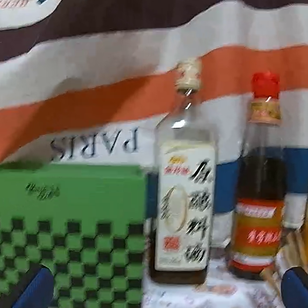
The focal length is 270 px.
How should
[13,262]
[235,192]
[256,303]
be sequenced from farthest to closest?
[235,192], [256,303], [13,262]

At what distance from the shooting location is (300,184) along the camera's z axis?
0.323 meters

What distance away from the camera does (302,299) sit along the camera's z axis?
0.078 m

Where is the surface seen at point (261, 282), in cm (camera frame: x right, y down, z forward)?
(13.1, 15.3, 28.5)

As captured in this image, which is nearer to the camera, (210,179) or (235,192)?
(210,179)

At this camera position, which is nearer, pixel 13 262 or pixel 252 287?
pixel 13 262

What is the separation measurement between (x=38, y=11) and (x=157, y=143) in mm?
246

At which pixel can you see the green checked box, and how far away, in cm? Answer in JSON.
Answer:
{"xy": [60, 237], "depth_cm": 21.6}

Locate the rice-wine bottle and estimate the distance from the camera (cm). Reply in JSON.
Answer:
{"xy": [184, 203], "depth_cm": 28.0}

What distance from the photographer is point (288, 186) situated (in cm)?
33.0

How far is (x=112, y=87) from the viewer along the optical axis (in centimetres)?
33.7

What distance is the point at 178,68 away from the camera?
0.971 ft

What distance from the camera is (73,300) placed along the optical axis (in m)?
0.219

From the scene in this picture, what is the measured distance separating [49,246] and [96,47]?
0.217 meters

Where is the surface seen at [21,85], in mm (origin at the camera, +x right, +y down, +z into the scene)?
(-147, -80, 272)

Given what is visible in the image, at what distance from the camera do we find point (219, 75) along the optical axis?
1.036 feet

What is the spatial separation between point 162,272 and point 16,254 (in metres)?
0.160

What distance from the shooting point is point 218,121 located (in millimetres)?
316

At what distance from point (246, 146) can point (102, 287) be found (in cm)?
22.4
